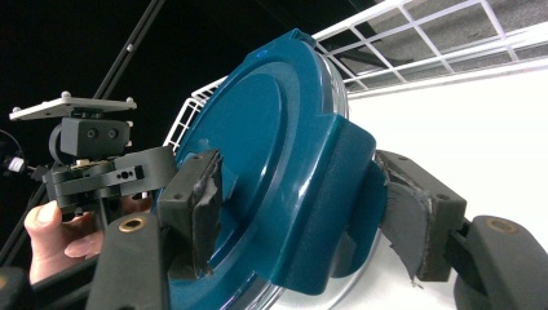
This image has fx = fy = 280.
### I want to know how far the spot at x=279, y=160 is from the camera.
0.103 m, roughly.

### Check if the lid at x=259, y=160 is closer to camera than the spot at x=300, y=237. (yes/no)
No.

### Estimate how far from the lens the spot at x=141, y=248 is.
Depth: 0.057 m.

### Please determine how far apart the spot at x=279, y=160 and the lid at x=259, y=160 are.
Best guess: 0.013 m.

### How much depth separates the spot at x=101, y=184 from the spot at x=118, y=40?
Around 0.728 m, I think.

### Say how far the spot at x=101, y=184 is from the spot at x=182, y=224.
~0.124 m

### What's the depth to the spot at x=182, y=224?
The depth is 0.071 m.

